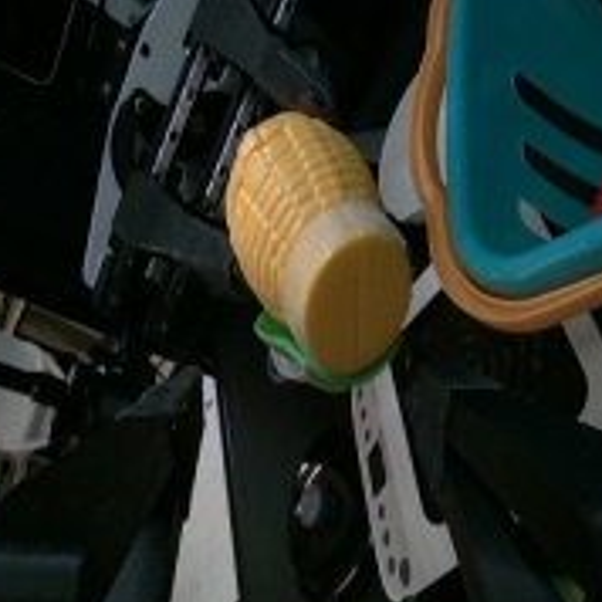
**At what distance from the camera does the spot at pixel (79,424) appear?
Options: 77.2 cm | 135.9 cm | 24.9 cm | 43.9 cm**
77.2 cm

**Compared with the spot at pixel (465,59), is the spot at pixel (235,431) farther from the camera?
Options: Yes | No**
Yes

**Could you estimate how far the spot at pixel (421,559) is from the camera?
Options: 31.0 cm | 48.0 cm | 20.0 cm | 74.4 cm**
31.0 cm

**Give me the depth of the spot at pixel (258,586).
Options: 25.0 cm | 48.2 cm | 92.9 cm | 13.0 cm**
48.2 cm

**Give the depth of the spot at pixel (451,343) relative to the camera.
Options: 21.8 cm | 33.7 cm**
33.7 cm

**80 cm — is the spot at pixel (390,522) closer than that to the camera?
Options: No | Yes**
Yes

